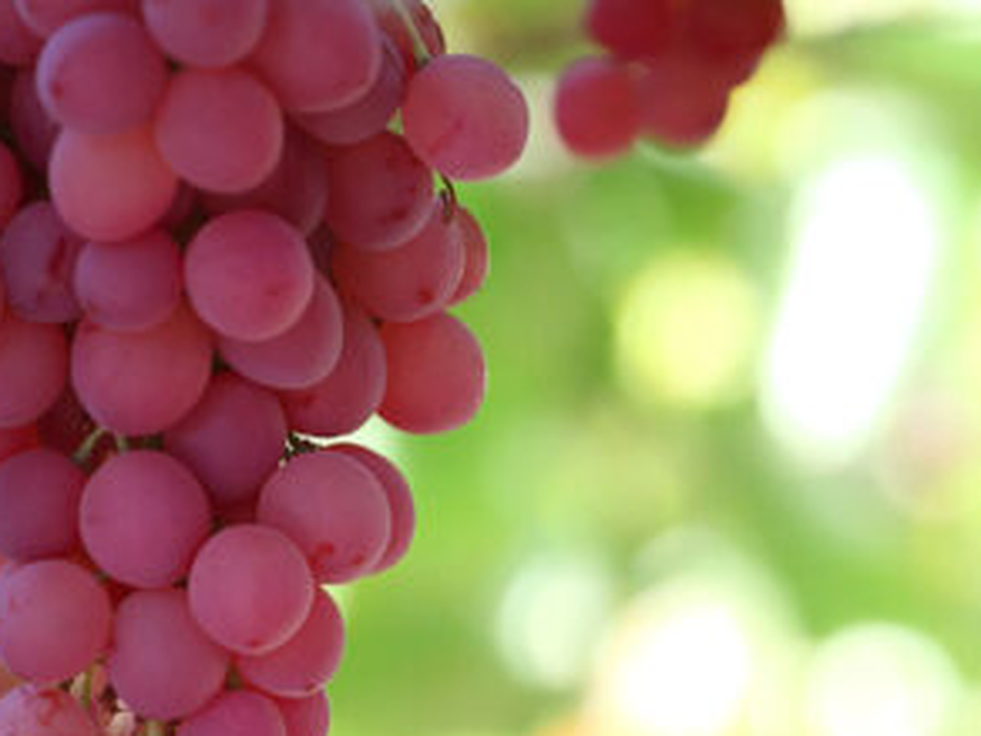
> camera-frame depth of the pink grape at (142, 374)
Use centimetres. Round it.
43 centimetres
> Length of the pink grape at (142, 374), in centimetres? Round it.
2 centimetres
